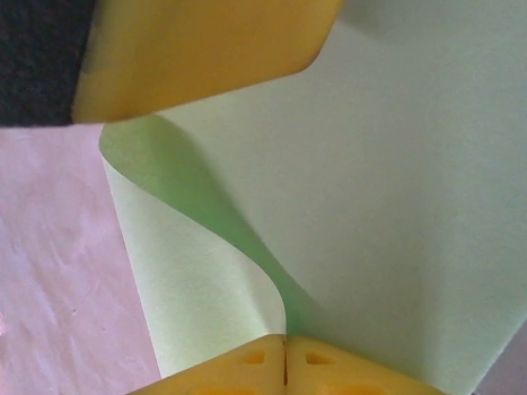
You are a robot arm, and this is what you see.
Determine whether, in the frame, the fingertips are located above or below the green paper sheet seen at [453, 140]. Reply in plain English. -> In the frame, the fingertips are below the green paper sheet seen at [453, 140].
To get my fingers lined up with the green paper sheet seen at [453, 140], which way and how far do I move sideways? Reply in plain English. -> The TCP must translate sideways to align with the green paper sheet seen at [453, 140], by 27 millimetres right.
